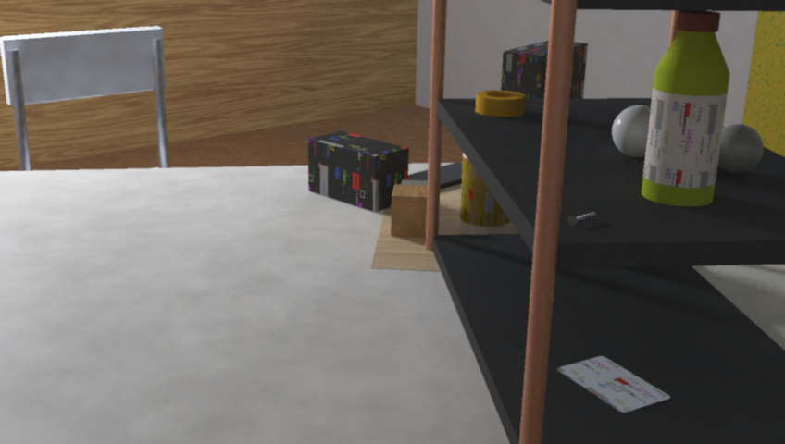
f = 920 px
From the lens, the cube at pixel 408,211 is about 1.183 metres away.
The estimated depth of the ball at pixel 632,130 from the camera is 0.819 metres.
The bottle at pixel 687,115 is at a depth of 0.683 metres.
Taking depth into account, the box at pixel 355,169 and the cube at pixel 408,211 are 0.146 metres apart.
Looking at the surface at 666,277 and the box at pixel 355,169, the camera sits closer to the surface at 666,277.
